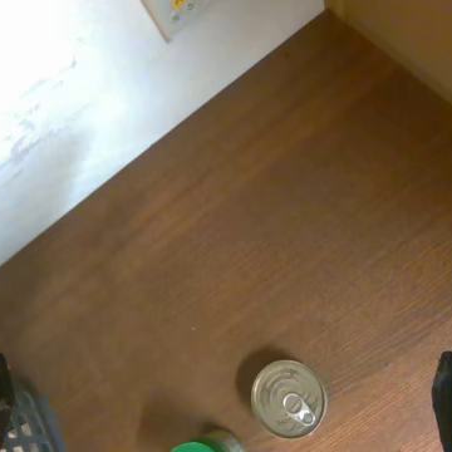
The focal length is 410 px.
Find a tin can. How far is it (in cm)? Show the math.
Position in the image: (289, 396)
Opposite edges: (264, 424), (315, 372)
Apparent span = sqrt((315 - 264)^2 + (424 - 372)^2) = 73 px
Real span: about 7.4 cm
Depth = focal length * real span / apparent span = 410 * 7.4 / 73 = 41.6 cm
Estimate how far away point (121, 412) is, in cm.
48.9
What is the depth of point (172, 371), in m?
0.487
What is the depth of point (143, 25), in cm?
45.3
